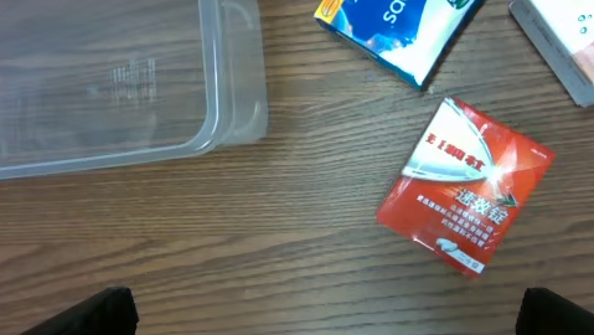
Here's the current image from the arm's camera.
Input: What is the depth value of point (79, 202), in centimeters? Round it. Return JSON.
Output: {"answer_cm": 35}
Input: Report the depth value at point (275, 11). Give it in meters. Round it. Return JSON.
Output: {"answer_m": 0.29}
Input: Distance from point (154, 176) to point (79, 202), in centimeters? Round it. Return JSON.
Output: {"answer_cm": 8}
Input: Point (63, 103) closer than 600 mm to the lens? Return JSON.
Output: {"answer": true}
